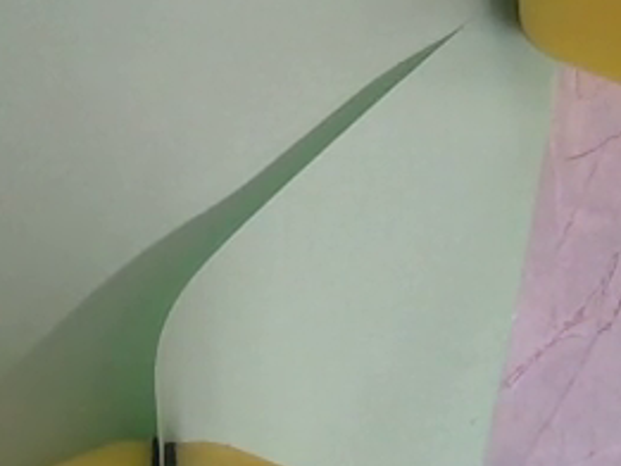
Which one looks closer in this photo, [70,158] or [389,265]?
[70,158]

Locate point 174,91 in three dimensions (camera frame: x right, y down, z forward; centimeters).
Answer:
(-1.3, -1.4, 9.0)

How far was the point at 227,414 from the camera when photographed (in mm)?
100

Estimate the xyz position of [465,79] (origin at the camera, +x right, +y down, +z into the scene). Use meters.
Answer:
(0.018, -0.018, 0.114)

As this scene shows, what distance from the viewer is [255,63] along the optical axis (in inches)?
3.74

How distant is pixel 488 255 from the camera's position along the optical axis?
0.402ft

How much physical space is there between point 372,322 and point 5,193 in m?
0.047

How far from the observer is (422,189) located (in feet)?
0.370

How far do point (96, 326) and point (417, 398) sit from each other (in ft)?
0.150

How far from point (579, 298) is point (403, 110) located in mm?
44

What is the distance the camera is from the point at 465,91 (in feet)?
0.376

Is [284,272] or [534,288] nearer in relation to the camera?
[284,272]

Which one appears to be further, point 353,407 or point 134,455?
point 353,407

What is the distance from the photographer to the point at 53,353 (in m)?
0.086

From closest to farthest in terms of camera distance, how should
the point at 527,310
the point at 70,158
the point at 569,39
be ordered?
the point at 70,158, the point at 569,39, the point at 527,310

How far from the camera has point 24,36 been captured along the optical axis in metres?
0.079

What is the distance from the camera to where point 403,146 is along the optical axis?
11.0 centimetres

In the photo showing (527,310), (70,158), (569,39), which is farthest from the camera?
(527,310)

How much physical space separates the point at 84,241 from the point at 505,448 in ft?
0.231

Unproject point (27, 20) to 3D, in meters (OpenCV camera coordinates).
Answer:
(-0.025, -0.019, 0.079)

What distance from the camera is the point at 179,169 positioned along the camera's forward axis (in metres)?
0.091
